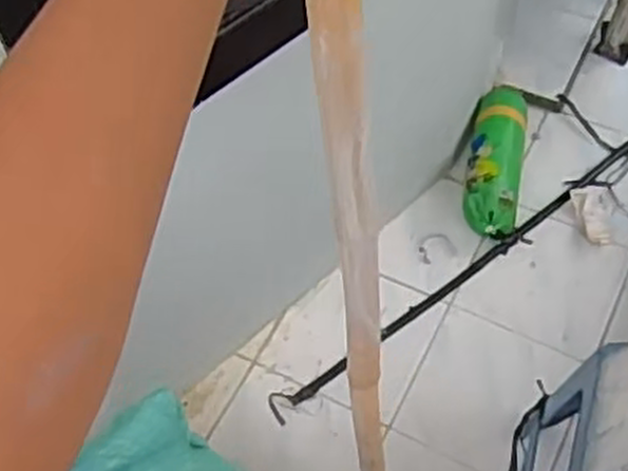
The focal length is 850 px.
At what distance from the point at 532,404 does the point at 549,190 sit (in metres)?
0.534

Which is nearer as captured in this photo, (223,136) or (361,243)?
(361,243)

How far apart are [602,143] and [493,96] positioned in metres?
0.273

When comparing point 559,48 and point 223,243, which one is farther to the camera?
point 559,48

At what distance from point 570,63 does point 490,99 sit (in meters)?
0.279

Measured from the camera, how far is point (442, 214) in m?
1.864

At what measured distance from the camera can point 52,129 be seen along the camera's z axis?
21.3cm

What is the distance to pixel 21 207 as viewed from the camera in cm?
20.6

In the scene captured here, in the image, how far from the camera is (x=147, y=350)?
1.675m

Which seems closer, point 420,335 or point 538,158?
point 420,335

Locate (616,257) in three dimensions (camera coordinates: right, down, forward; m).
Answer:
(0.640, 0.046, 1.816)

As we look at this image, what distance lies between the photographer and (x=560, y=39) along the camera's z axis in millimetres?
2127

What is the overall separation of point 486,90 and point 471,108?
0.289ft

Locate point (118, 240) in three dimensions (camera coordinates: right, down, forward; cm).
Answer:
(-5.3, 0.1, 22.8)

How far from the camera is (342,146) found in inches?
17.90

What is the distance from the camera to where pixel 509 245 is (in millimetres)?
1834

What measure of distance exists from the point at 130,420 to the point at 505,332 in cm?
83.5

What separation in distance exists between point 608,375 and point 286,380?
672mm

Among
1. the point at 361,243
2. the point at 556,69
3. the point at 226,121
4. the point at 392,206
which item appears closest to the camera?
the point at 361,243

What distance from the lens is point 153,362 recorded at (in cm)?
168.0

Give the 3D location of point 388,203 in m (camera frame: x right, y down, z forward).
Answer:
(0.164, -0.071, 1.872)

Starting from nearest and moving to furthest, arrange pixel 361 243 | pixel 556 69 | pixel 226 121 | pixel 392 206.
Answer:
pixel 361 243 < pixel 226 121 < pixel 392 206 < pixel 556 69

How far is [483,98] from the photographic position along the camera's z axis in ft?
6.388
